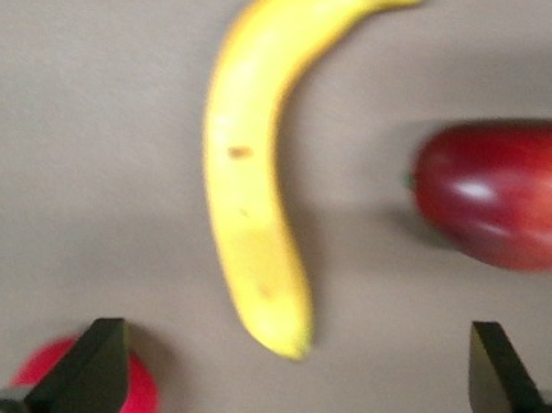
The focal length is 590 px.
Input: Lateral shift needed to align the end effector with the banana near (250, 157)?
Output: It comes to 28 millimetres left.
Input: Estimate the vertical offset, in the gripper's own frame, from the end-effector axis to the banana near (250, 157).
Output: The banana near (250, 157) is 42 millimetres up.
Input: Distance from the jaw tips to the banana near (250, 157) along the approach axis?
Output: Estimated 103 millimetres.
